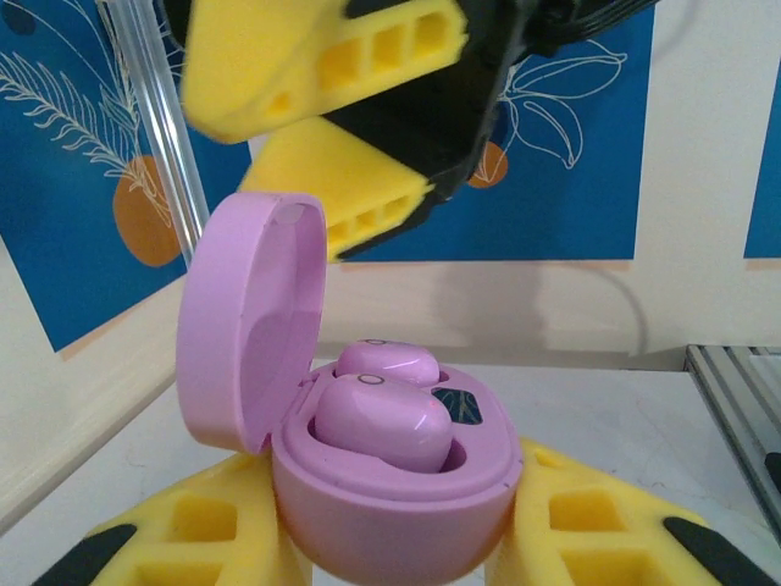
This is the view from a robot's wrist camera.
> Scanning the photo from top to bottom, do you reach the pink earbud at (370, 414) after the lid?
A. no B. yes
B
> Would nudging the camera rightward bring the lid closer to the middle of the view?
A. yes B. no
B
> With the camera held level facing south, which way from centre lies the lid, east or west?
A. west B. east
B
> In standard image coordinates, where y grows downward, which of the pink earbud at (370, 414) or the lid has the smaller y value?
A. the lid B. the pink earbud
A
